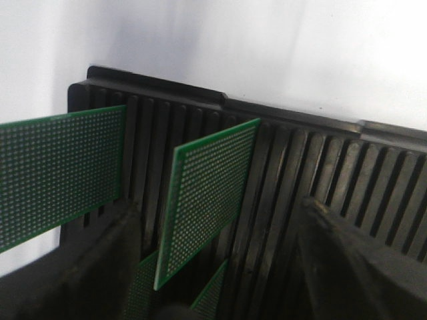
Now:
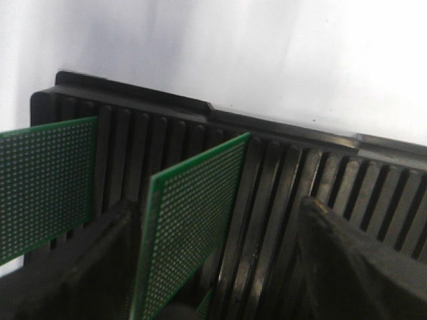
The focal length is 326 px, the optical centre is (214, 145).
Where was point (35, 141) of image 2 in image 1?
[75, 124]
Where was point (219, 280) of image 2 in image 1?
[233, 252]
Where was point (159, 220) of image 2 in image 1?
[181, 186]
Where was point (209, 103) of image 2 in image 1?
[224, 93]
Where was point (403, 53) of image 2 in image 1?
[403, 44]
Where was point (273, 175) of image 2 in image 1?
[282, 157]
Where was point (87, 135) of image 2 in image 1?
[116, 121]
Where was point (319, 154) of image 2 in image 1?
[323, 137]
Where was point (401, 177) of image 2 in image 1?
[398, 157]
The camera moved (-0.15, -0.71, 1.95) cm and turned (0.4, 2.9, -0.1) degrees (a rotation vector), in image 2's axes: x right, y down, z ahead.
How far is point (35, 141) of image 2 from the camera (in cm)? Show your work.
In image 1: (75, 124)
Lens distortion: small
With the camera's turn undone = (75, 124) rotated by (-0.4, -2.9, 0.1) degrees = (55, 126)
Disparity in x = 55 - 35 = 20 px
Pixels from centre = 55 - 214 = -159 px
Depth = (focal length * move right - pixels from centre * move ahead) / disparity = (326 * (-0.15) - (-159) * 1.95) / 20 = (-48.9 - (-310.05)) / 20 = 261.15 / 20 = 13.1 cm
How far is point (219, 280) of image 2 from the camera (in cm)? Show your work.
In image 1: (233, 252)
Lens distortion: small
With the camera's turn undone = (233, 252) rotated by (-0.4, -2.9, 0.1) degrees = (216, 254)
Disparity in y = 254 - 280 = -26 px
Pixels from centre = 254 - 145 = 109 px
Depth = (focal length * move down - pixels from centre * move ahead) / disparity = (326 * (-0.71) - 109 * 1.95) / (-26) = (-231.46 - 212.55) / (-26) = -444.01 / (-26) = 17.1 cm
